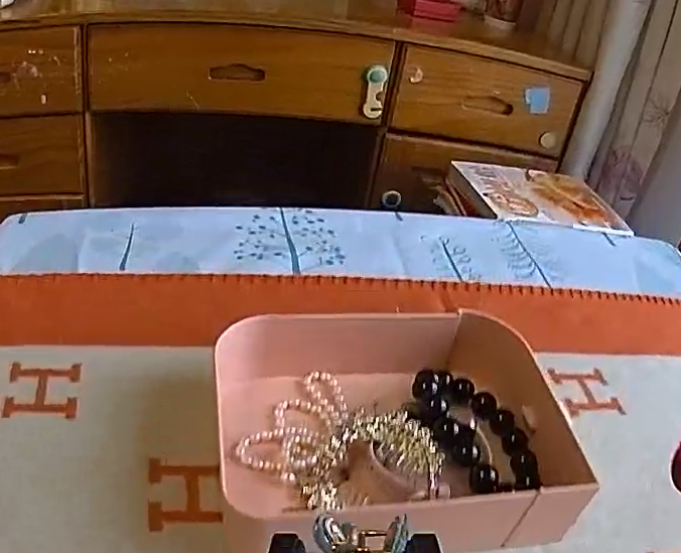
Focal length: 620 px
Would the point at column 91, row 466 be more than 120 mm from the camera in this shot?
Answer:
Yep
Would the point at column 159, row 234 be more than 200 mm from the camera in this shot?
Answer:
Yep
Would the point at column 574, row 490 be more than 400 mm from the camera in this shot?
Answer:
Nope
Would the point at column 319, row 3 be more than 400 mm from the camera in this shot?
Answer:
Yep
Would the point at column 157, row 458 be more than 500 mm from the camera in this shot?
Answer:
Nope
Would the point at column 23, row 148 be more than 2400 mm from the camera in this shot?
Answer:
Nope
